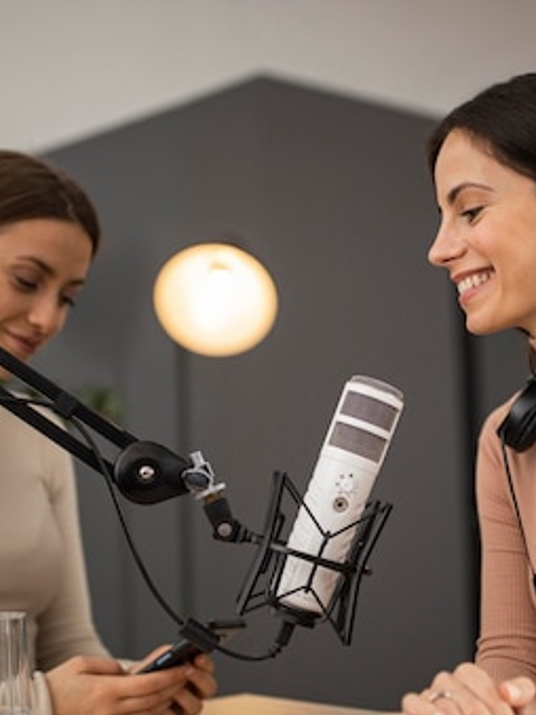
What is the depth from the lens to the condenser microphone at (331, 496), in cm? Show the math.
Opposite edges: (381, 381), (297, 611)
Physical size across the view ≈ 22.4 cm
Size in pixels = √((381 - 297)² + (611 - 381)²) = 245 px
Focal length ≈ 1300 px
Distance from the camera = focal length × physical size / size in pixels = 1300 × 22.4 / 245 = 118.9 cm
